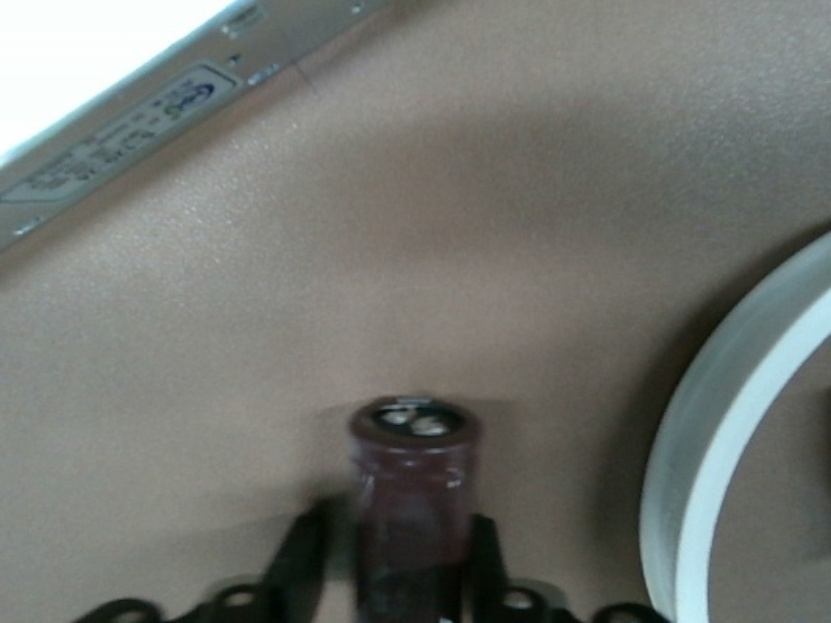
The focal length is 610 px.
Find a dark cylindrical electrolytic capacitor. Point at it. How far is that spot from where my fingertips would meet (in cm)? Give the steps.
Where the fingertips would meet: at (391, 572), depth ≈ 16.4 cm
Dark cylindrical electrolytic capacitor: at (413, 442), depth ≈ 12.6 cm
Forward = object depth - fingertip depth = 12.6 - 16.4 = -3.8 cm
Right of the fingertips ≈ 0.7 cm
Down from the fingertips ≈ -4.2 cm
Distance = √(forward² + right² + down²) = √((-3.8)² + 0.7² + (-4.2)²) = 5.7 cm
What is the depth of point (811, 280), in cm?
12.6
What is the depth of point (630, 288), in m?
0.142
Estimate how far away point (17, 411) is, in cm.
15.0
